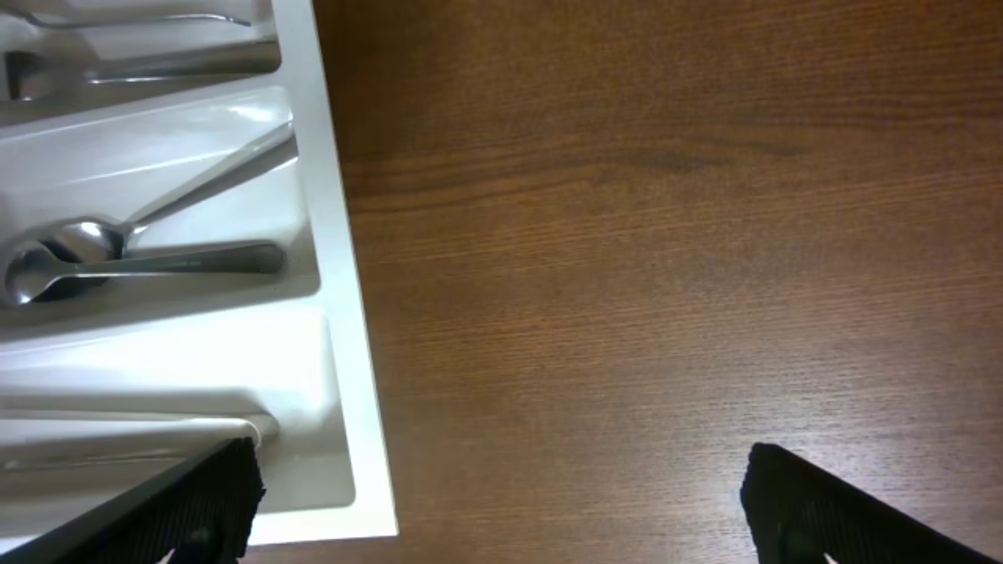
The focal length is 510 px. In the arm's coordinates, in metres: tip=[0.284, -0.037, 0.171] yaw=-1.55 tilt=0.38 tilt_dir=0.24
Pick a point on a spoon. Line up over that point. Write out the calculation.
Spoon: pixel (36, 267)
Going straight down, the gripper lands at: (527, 324)
Error right in the picture ≈ -0.289 m
Error up in the picture ≈ 0.028 m
Picture right, in the arm's axes = (cos(yaw), sin(yaw)) = (cos(-1.55), sin(-1.55)) = (0.021, -1.000)
Picture up, in the arm's axes = (-sin(yaw), cos(yaw)) = (1.000, 0.021)
Move = error right * picture right + error up * picture up = -0.289 * (0.021, -1.000) + 0.028 * (1.000, 0.021) = (0.022, 0.290) m
Target = tip + move = (0.284, -0.037) + (0.022, 0.290) = (0.306, 0.253) m
Distance to move = sqrt(0.022^2 + 0.290^2) = 0.291 m
Already lined up (within 0.02 m)? 0.291 >= 0.02, so no
